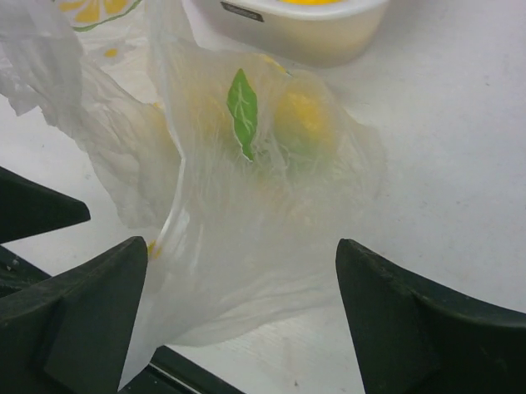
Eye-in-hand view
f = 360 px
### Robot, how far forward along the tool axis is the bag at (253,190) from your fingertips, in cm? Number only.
18.2

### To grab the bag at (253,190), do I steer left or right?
right

